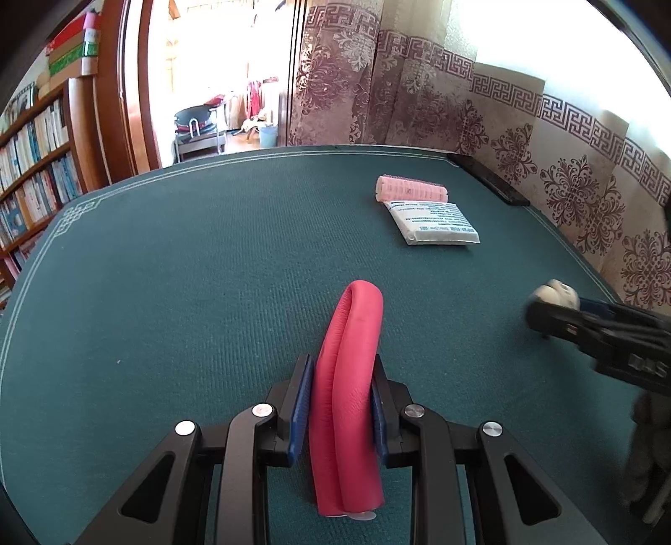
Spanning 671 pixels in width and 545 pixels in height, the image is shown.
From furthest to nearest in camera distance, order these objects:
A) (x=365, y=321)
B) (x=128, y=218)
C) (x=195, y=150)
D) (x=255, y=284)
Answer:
(x=195, y=150)
(x=128, y=218)
(x=255, y=284)
(x=365, y=321)

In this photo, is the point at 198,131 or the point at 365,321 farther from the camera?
the point at 198,131

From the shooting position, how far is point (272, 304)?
0.509 feet

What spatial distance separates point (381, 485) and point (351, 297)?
88mm

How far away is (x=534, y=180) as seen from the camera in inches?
12.61

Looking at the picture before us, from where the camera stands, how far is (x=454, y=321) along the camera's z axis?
162 millimetres

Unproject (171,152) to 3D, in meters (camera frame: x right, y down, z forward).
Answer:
(-1.864, -1.580, 2.100)

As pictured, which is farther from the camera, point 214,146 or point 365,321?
point 214,146

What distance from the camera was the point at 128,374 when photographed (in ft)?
0.357

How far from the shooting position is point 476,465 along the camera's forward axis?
59 millimetres

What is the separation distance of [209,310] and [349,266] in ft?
0.329

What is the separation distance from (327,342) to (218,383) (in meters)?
0.062

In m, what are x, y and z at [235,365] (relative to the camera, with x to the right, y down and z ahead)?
(-0.055, 0.038, 0.126)

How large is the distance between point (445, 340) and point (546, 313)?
71 mm

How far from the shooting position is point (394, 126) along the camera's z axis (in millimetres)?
385

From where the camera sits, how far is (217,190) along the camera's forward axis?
23.8cm

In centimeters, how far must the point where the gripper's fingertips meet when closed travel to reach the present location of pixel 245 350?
5.1

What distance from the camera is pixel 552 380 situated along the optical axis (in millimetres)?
134

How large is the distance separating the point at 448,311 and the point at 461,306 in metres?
0.013

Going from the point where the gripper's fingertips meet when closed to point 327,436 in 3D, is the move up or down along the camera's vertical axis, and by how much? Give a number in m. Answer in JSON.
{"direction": "down", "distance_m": 0.021}

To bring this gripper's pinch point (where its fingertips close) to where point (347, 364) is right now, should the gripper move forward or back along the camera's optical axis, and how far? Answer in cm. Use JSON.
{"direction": "back", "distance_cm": 3.2}

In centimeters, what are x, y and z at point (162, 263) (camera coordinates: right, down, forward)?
(-13.8, -2.5, 16.6)

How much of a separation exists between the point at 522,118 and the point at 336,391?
1.724 ft

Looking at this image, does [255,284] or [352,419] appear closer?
[352,419]

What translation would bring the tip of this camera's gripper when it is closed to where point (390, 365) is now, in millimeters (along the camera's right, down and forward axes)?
(28, 4, 7)

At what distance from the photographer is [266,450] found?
0.065 m

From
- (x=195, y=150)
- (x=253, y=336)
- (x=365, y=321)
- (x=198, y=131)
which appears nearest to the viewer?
(x=365, y=321)
